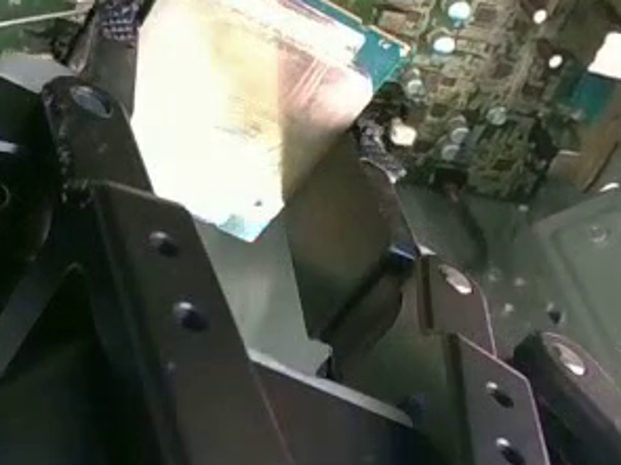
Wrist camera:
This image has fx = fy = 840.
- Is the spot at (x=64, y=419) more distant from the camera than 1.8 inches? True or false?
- True.
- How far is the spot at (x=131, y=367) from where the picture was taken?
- 71 millimetres.
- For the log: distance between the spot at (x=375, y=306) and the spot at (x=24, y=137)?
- 57 millimetres.
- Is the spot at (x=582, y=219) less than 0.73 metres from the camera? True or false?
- True.
